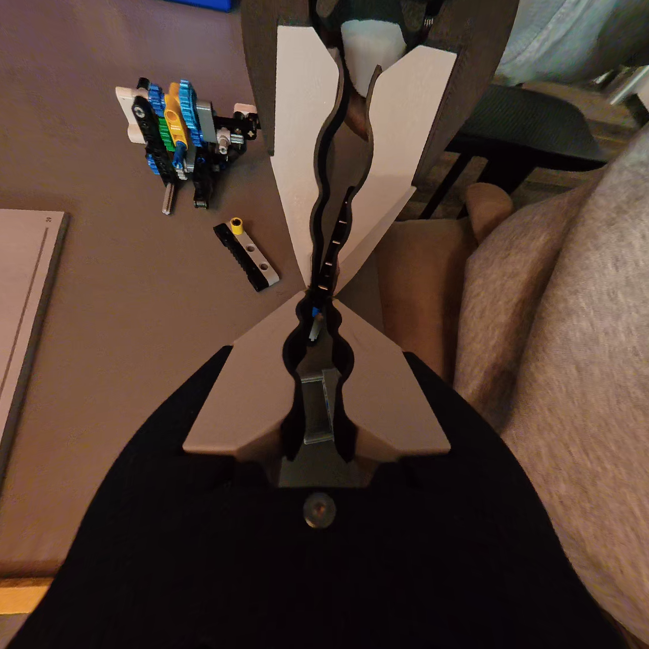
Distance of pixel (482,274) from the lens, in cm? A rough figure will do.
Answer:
It's 19 centimetres away.
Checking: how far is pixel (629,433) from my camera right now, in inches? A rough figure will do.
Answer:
Looks like 5 inches.
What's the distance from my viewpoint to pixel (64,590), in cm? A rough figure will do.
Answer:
I'd say 4 centimetres.
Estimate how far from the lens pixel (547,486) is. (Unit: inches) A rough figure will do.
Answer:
Around 5 inches.
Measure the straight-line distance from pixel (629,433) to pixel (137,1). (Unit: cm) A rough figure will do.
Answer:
Approximately 51 centimetres.
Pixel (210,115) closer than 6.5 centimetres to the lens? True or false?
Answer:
false
